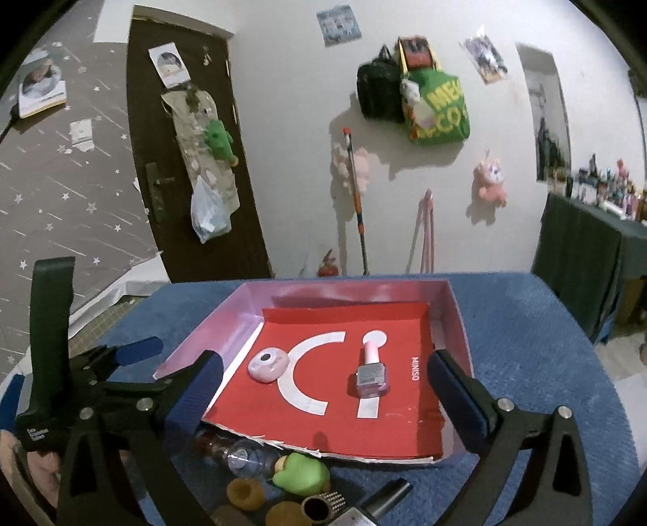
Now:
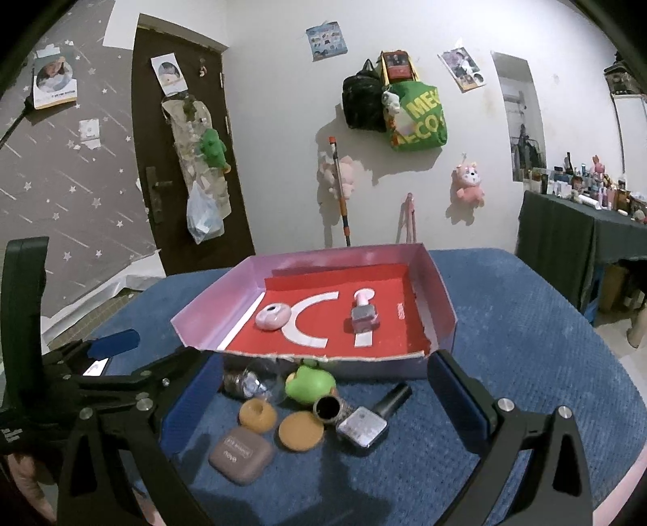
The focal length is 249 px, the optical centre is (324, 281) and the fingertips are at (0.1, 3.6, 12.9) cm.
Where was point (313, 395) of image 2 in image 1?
[303, 489]
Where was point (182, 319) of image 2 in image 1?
[174, 358]
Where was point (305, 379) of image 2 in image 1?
[294, 472]
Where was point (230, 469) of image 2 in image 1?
out of view
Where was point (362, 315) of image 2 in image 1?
[369, 380]
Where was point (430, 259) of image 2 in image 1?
[453, 302]
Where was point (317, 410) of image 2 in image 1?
[305, 509]
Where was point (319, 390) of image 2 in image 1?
[309, 487]
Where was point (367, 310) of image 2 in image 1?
[375, 374]
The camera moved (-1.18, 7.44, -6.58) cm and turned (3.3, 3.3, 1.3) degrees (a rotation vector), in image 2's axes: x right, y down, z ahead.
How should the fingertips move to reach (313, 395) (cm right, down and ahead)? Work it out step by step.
Match in image 1: (303, 489)
Lens distortion: too large to triangulate
Depth by eye ≈ 19.7 cm
Right of the camera ≈ -0.9 cm
Down from the camera ≈ 9.8 cm
From the fingertips = (right, down, depth) - fingertips = (-0.9, 9.8, 19.7) - (0.1, 3.6, 12.9) = (-1.0, 6.2, 6.8) cm
Between the fingers? no
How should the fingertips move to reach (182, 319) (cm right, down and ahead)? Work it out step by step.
Match in image 1: (174, 358)
Lens distortion: too large to triangulate
Depth by eye ≈ 28.5 cm
Right of the camera ≈ -18.6 cm
Down from the camera ≈ 5.0 cm
From the fingertips = (right, down, depth) - fingertips = (-18.6, 5.0, 28.5) - (0.1, 3.6, 12.9) = (-18.7, 1.4, 15.6) cm
Between the fingers? no
